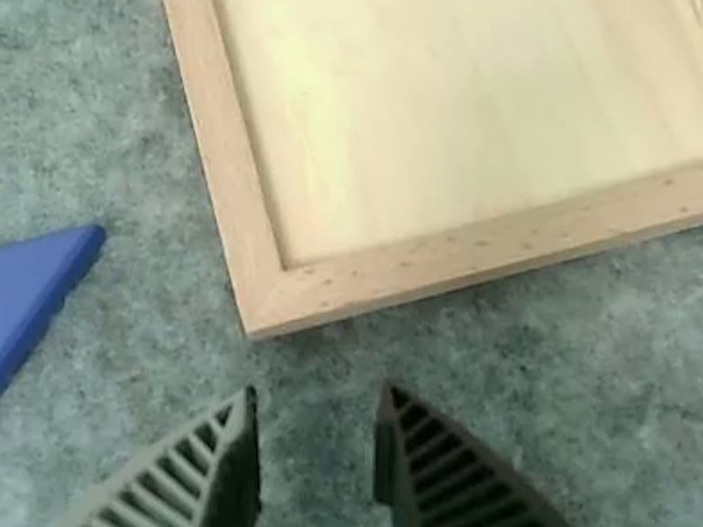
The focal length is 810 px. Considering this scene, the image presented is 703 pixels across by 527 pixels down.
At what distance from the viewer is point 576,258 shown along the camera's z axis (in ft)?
0.531

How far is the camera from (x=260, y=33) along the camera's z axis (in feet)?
0.574

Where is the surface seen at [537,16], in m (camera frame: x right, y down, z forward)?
(0.040, -0.052, 0.176)

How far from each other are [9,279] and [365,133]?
75mm

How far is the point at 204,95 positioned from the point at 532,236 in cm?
7.1

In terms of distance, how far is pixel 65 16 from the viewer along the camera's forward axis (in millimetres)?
180

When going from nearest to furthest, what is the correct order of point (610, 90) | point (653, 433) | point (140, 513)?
1. point (140, 513)
2. point (653, 433)
3. point (610, 90)

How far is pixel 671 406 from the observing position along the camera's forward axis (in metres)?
0.152

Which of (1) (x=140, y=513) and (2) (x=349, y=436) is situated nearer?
(1) (x=140, y=513)

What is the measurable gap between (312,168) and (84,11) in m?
0.064

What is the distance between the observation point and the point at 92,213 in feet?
0.543

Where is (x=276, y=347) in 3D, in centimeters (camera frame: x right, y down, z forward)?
(-1.5, 1.6, 15.6)

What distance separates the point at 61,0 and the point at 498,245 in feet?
0.361

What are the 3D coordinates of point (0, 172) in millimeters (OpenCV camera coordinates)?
(-73, -19, 169)

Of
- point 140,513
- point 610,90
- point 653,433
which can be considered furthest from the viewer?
point 610,90

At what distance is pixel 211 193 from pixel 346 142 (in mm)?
30

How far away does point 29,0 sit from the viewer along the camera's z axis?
7.16 inches

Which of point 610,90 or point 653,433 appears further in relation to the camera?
point 610,90

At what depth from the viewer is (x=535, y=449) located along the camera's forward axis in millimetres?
150

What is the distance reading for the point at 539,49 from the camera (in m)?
0.174

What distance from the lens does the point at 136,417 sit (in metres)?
0.152

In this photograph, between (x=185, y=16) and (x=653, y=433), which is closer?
(x=653, y=433)
